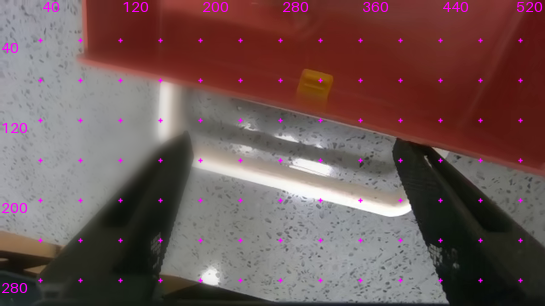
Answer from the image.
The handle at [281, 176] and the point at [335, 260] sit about 10 cm from each other.
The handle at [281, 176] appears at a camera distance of 16 cm.
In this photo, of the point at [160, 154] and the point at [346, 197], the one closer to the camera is the point at [160, 154].
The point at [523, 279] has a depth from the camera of 6 cm.
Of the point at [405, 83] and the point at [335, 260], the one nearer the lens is the point at [405, 83].
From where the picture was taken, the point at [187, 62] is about 16 cm away.
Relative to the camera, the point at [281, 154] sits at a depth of 18 cm.
